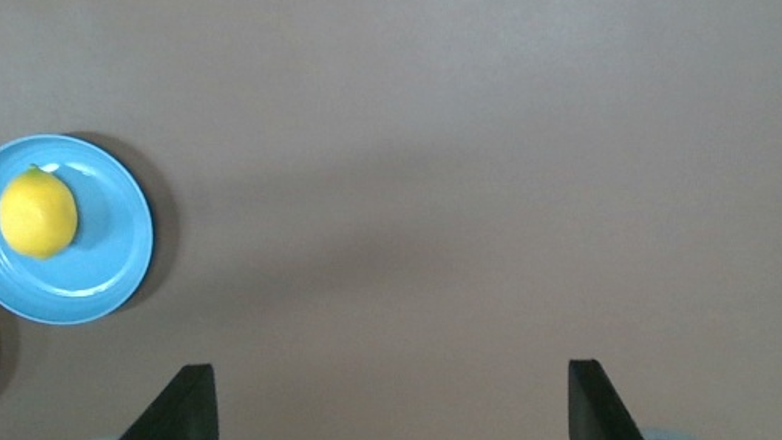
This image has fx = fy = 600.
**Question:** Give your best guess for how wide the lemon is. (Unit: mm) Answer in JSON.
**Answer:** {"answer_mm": 79}

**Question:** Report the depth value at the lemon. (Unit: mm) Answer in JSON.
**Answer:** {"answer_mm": 566}

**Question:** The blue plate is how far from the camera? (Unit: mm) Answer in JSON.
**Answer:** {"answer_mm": 618}

